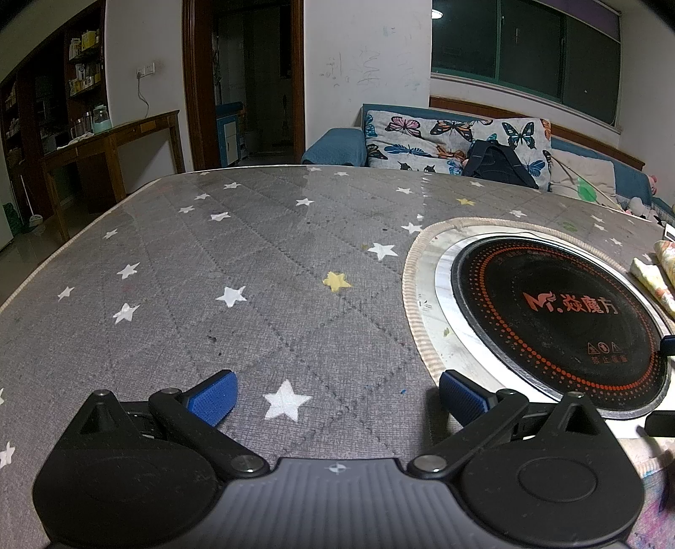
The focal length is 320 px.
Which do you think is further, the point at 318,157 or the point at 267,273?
the point at 318,157

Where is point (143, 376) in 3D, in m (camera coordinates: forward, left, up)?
(0.133, 0.100, -0.041)

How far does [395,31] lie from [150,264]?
6.278 ft

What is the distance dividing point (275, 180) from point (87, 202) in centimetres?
263.4

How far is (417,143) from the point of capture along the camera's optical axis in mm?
1496

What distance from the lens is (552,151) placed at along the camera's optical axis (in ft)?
4.640

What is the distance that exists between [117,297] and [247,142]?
11.316 feet

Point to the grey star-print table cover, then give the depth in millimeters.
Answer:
[253, 275], 210 millimeters

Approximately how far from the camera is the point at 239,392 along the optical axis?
133 mm

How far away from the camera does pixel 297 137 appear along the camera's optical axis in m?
1.791

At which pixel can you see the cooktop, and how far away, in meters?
(557, 320), 0.190 meters

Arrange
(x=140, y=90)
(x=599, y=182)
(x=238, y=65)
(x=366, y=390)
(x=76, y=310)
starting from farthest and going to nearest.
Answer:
(x=238, y=65) → (x=140, y=90) → (x=599, y=182) → (x=76, y=310) → (x=366, y=390)

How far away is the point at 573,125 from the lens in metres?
1.604

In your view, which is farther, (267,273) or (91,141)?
(91,141)

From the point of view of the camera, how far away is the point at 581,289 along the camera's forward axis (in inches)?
8.77

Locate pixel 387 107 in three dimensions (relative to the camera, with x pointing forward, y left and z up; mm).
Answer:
(1533, -261, 1060)

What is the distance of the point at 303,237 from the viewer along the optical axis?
0.844 feet

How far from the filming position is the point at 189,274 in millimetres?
207

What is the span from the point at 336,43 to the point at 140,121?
3.959ft

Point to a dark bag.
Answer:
[498, 165]
